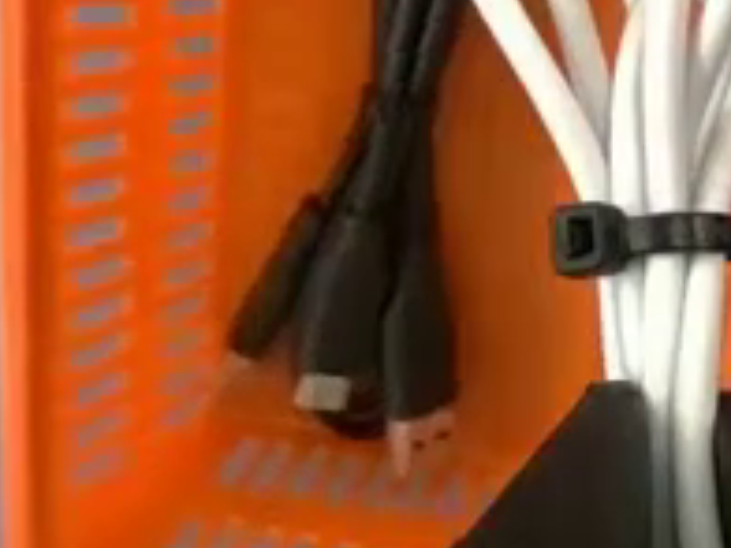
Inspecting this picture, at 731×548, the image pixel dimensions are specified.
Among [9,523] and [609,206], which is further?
[9,523]

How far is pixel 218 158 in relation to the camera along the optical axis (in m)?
0.23

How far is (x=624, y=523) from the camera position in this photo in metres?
0.08

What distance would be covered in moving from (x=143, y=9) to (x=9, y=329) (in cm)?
5.5

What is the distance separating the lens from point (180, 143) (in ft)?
0.71

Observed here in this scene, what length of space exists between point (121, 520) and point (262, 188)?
0.06m

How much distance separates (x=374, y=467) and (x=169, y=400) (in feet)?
0.13

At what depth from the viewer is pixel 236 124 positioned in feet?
0.75

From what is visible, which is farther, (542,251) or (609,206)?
(542,251)

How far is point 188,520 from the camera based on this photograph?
0.22 metres

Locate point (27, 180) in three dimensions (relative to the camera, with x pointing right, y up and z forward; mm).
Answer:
(-48, 14, 187)

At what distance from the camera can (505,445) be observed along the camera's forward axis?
0.756ft

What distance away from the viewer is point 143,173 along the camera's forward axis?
0.692 ft

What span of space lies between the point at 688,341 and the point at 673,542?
0.02m

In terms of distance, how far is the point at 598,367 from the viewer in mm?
222

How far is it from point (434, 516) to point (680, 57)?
0.13 m

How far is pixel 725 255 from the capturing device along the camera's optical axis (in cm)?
10.1

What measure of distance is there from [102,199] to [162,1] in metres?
0.03

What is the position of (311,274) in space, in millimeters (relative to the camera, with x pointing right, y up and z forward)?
(-9, 0, 221)

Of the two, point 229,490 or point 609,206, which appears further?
point 229,490

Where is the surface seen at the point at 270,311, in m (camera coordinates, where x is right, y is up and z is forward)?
(-0.016, -0.007, 0.229)
